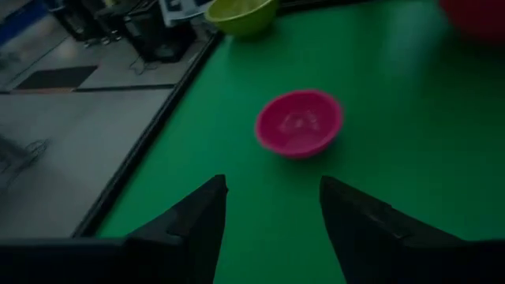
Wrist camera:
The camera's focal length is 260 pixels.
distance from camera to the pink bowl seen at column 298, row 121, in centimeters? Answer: approx. 39.6 centimeters
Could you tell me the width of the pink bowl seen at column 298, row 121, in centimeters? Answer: approx. 11.9 centimeters
